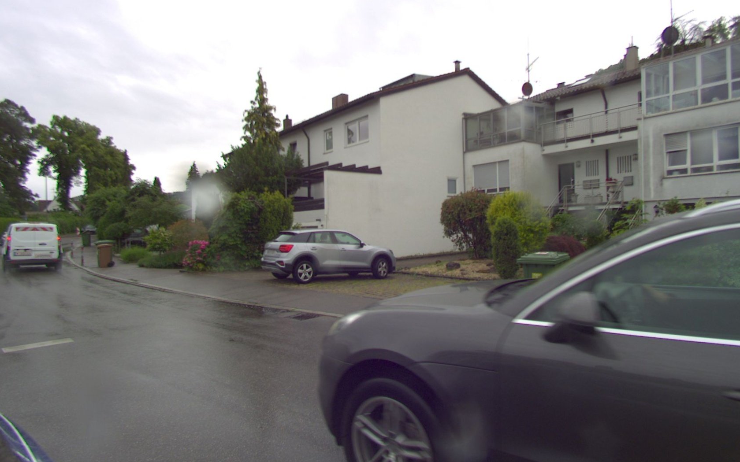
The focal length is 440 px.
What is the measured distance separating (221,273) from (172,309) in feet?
14.6

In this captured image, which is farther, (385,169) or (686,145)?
(385,169)

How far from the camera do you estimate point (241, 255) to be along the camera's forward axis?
15.7m

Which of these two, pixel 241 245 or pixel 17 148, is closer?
pixel 241 245

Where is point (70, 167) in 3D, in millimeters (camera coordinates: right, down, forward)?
(-51600, -10733, 76056)

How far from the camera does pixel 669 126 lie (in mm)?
16273

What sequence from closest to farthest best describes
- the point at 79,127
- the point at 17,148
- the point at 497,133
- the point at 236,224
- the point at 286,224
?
the point at 236,224
the point at 286,224
the point at 497,133
the point at 17,148
the point at 79,127

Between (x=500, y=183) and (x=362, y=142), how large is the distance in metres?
7.30

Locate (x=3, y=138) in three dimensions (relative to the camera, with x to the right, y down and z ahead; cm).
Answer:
(-5174, -1273, 6241)

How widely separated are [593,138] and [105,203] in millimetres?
34269

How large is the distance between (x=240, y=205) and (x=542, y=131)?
1524cm

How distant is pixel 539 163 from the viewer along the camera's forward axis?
21946mm

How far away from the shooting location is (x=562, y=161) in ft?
74.7

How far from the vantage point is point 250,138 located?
2482 centimetres

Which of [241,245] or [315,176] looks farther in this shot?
[315,176]

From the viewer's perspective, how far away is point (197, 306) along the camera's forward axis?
14.8 meters

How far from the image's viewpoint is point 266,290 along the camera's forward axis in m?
10.8

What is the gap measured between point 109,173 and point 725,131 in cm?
8133

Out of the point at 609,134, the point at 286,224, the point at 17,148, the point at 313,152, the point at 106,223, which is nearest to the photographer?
the point at 286,224

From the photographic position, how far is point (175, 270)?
16780 millimetres

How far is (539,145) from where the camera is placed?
22.0m

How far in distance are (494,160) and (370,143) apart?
6.54m

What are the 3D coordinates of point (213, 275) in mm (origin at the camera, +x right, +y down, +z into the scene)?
(-5059, 1417, 14323)
